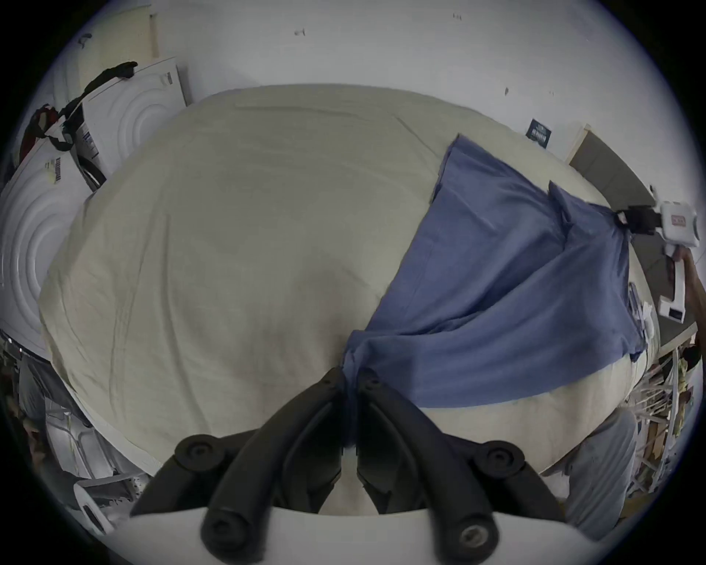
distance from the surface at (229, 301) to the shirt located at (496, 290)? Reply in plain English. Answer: It comes to 9.2 in.
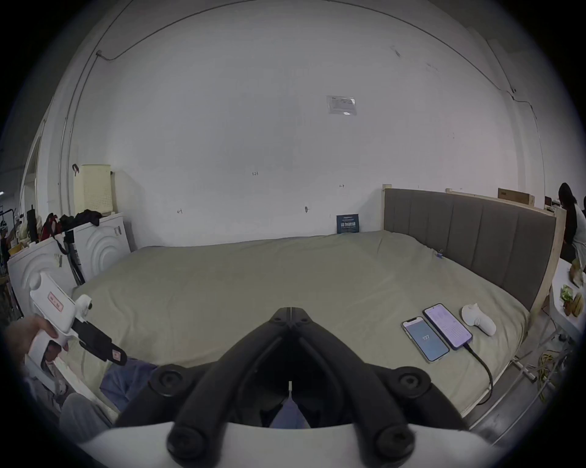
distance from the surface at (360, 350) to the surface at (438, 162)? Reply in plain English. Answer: It comes to 69.7 in.
